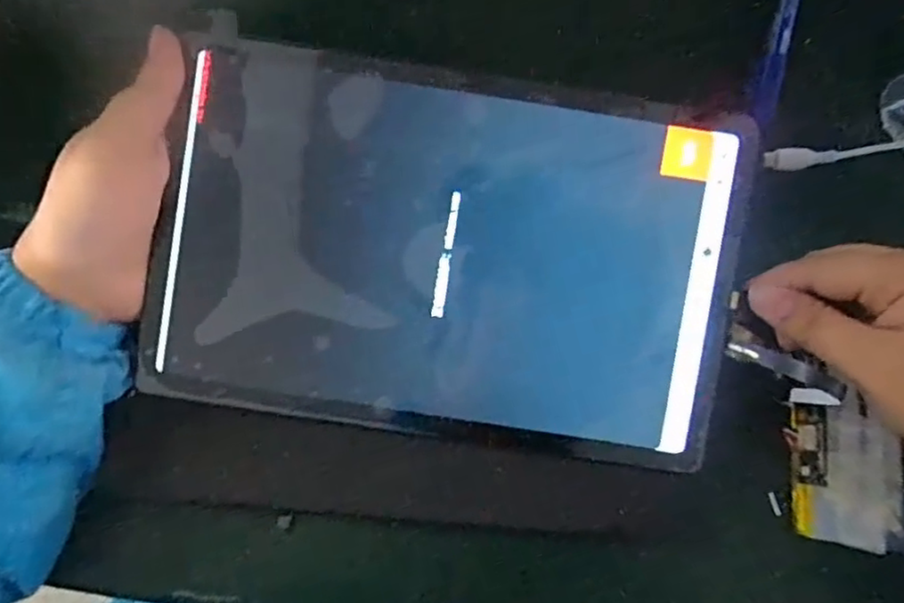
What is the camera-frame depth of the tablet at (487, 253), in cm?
27.3
